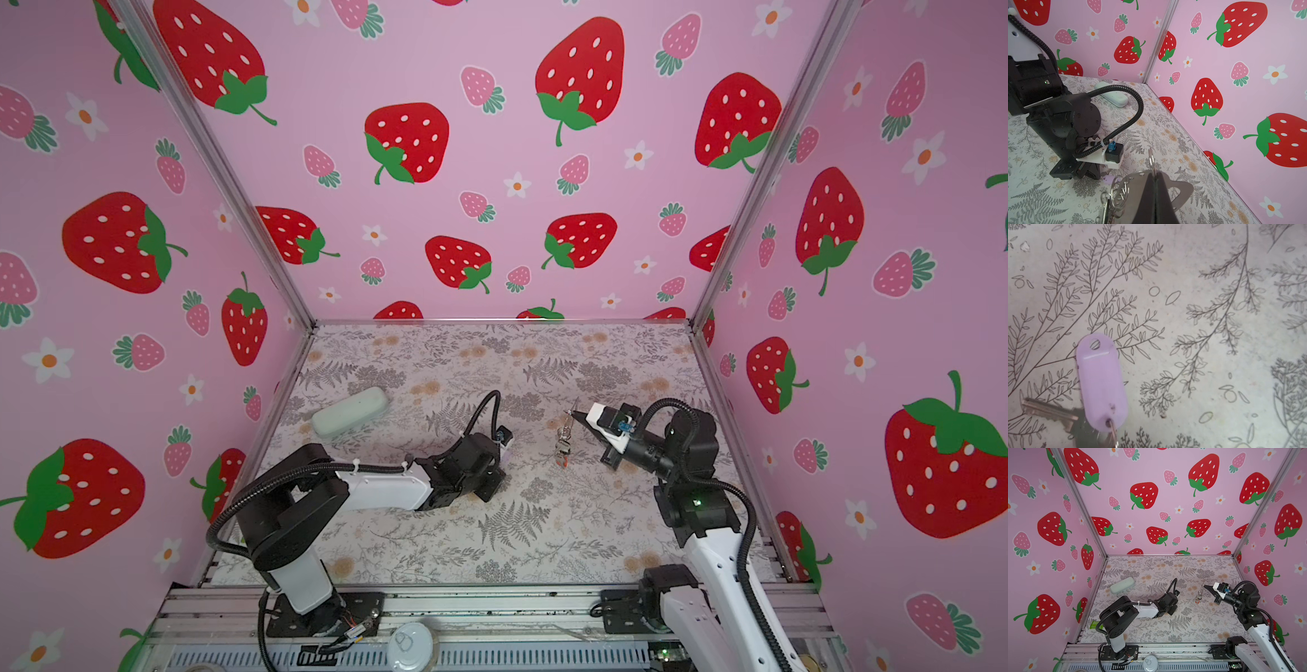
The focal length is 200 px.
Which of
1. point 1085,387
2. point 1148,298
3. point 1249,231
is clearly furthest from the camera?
point 1249,231

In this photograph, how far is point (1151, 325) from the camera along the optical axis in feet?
0.382

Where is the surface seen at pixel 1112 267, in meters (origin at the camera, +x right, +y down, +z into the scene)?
(-0.029, -0.039, 0.123)

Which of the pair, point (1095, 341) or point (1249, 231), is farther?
point (1249, 231)

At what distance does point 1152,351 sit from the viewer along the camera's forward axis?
4.43 inches

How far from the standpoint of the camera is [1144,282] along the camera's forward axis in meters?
0.123

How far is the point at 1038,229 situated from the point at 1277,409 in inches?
6.72

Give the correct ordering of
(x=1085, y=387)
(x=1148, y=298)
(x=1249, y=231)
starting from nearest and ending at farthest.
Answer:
1. (x=1085, y=387)
2. (x=1148, y=298)
3. (x=1249, y=231)

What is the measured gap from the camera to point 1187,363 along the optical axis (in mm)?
114

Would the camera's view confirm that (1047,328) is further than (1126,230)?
No

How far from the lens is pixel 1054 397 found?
0.323 feet

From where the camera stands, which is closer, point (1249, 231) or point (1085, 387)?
point (1085, 387)

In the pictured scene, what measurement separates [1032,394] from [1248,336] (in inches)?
4.78

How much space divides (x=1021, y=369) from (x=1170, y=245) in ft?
0.370

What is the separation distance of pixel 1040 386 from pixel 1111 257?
0.272 ft

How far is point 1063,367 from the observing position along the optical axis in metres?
0.103

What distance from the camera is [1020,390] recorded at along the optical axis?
0.317ft

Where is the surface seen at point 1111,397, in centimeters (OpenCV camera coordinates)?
(-2.4, 3.0, 10.0)

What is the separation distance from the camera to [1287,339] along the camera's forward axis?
0.410 ft

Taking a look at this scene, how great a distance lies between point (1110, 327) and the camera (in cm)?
11.3

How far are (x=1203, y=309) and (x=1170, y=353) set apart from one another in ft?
0.102

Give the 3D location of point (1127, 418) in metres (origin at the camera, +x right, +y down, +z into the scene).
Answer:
(-0.016, 0.040, 0.102)

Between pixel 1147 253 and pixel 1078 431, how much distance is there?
10.4 centimetres
